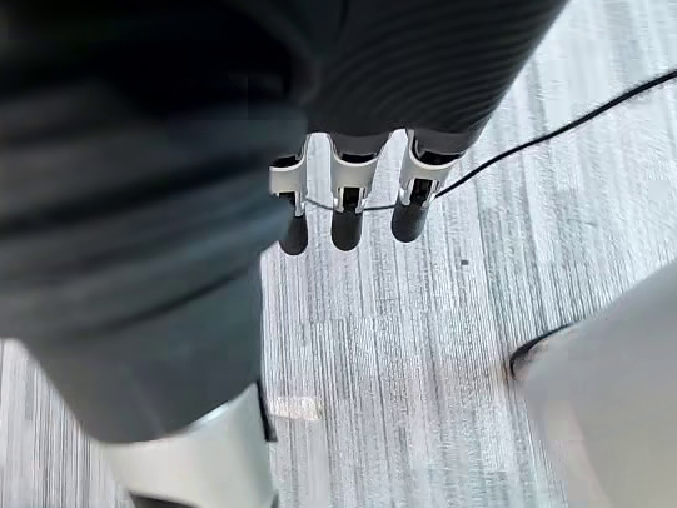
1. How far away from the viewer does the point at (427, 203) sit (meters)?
0.167m.
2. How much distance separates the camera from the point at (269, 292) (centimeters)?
67.6cm.
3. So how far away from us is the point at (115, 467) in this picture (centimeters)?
6.3cm.
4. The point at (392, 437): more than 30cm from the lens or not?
Yes.
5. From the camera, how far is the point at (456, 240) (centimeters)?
58.4cm.
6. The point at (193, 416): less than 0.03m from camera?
No.
